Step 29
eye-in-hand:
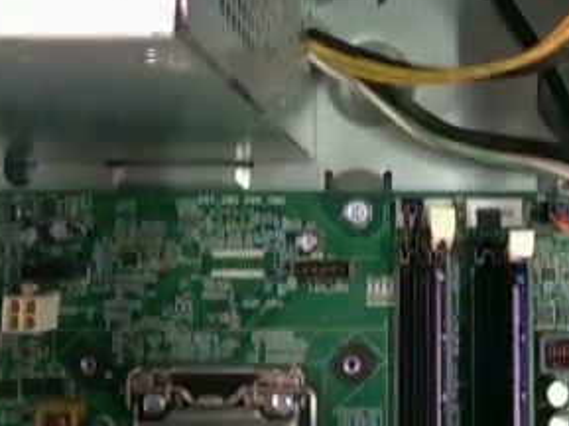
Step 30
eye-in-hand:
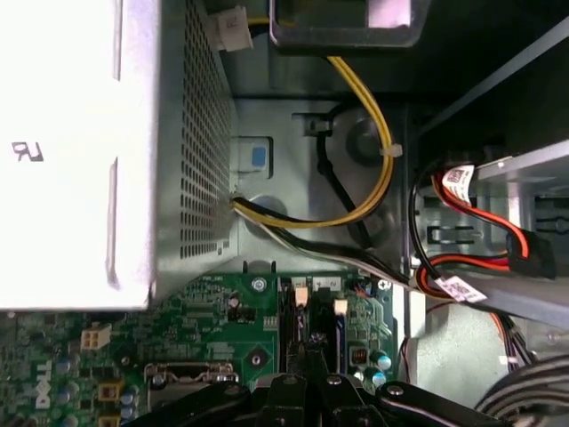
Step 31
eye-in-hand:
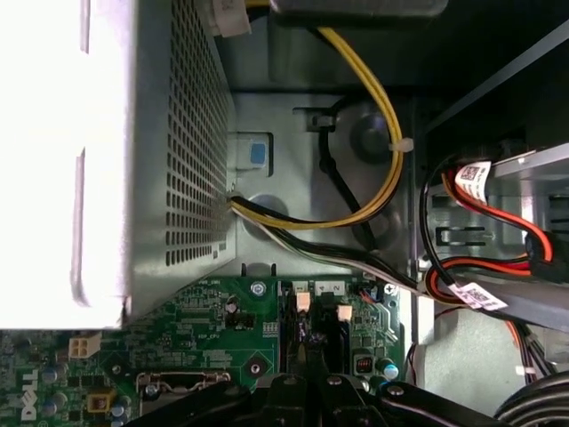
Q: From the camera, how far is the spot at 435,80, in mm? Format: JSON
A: {"value_mm": 188}
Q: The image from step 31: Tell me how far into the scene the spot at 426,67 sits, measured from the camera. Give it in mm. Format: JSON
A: {"value_mm": 174}
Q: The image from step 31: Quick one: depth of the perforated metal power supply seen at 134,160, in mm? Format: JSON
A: {"value_mm": 56}
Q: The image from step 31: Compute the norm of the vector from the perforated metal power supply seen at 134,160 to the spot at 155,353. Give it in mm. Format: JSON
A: {"value_mm": 166}
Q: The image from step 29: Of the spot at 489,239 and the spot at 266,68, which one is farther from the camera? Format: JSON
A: {"value": "spot at 489,239"}
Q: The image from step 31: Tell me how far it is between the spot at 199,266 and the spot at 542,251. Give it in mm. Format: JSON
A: {"value_mm": 121}
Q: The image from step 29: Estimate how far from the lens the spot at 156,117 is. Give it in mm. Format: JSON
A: {"value_mm": 150}
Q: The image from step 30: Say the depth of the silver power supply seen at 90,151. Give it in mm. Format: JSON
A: {"value_mm": 66}
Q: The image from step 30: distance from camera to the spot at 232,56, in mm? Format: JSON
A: {"value_mm": 166}
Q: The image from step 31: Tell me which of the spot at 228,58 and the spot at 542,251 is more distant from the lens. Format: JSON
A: {"value": "spot at 228,58"}
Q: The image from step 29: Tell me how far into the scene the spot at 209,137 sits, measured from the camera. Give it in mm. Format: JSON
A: {"value_mm": 179}
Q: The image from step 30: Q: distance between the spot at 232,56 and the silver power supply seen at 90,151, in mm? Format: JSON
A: {"value_mm": 119}
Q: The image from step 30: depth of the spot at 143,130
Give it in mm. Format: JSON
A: {"value_mm": 67}
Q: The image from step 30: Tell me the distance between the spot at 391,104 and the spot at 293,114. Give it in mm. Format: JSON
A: {"value_mm": 62}
